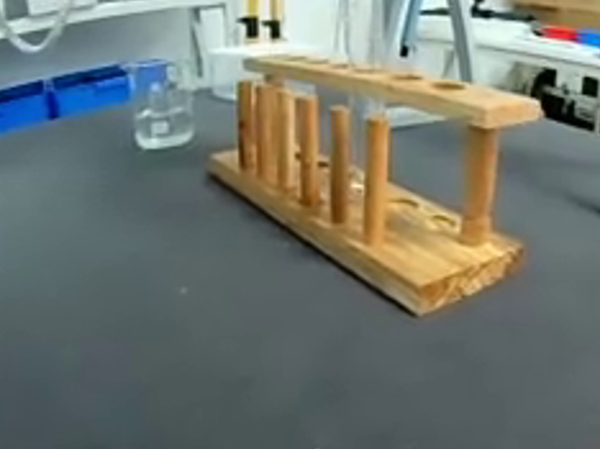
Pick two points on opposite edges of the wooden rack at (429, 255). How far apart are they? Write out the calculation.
Physical span ~ 9.7 cm
Opposite edges: (353, 271), (395, 73)
Apparent span = sqrt((395 - 353)**2 + (271 - 73)**2) = 202 px
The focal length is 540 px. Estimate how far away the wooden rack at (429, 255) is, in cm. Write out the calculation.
Depth = focal length * physical span / apparent span = 540 * 9.7 / 202 = 25.9 cm
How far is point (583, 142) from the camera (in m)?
0.50
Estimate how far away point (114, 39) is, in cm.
199.7
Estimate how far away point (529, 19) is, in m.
2.23
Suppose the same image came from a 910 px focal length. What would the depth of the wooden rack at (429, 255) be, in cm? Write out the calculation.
Depth = focal length * physical span / apparent span = 910 * 9.7 / 202 = 43.7 cm
